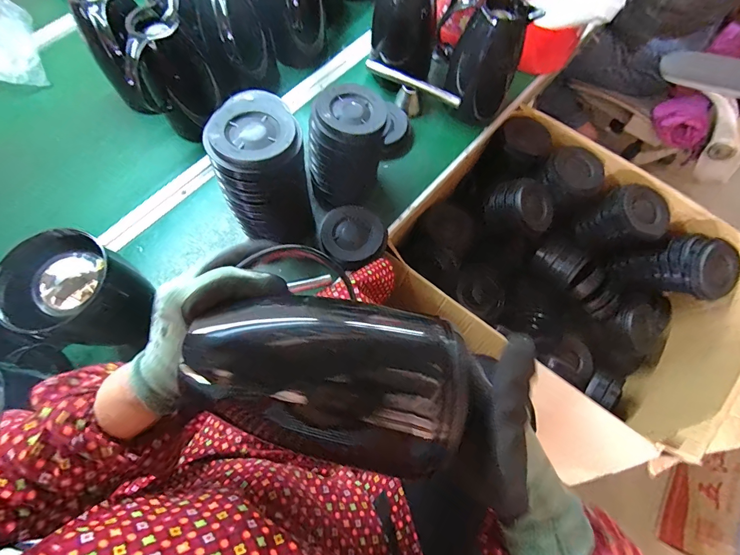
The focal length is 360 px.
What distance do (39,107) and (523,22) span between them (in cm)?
99.7

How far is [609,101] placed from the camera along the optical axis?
1169 millimetres

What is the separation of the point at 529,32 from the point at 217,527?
37.75 inches

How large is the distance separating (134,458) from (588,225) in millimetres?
892

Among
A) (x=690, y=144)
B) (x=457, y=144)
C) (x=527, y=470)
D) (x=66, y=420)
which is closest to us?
(x=527, y=470)

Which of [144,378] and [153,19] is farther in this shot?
[153,19]

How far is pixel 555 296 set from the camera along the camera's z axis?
80.4 centimetres

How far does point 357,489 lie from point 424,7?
794 mm

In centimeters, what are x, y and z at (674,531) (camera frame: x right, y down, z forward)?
(92.7, 77.5, 108.1)

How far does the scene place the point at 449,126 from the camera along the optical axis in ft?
2.474

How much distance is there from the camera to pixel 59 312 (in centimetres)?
43.5

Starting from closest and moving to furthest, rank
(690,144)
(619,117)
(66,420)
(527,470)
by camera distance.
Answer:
(527,470) → (66,420) → (690,144) → (619,117)

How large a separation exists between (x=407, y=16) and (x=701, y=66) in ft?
2.526

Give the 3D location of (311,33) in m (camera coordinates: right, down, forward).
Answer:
(-0.128, -0.535, 0.779)

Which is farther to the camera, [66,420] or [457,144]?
[457,144]

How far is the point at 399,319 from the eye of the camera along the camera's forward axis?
297mm

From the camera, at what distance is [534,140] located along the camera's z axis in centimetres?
77.3

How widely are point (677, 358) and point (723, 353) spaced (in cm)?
10.8

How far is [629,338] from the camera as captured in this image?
2.449 ft

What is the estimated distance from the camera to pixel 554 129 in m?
0.782

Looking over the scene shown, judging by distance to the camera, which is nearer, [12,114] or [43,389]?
[43,389]

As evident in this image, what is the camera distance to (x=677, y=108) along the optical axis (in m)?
1.006

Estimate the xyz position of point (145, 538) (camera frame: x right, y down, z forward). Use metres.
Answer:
(-0.146, 0.171, 0.232)
